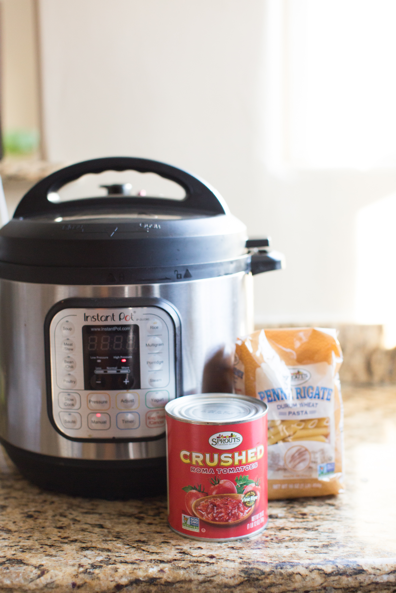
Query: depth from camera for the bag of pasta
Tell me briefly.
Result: Roughly 90.3 cm.
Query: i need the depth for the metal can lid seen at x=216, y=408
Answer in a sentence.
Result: The camera is 86.2 cm from the metal can lid seen at x=216, y=408.
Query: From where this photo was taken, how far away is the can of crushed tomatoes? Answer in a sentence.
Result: The depth is 81.0 cm.
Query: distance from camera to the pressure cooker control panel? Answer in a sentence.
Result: That's 86.2 cm.
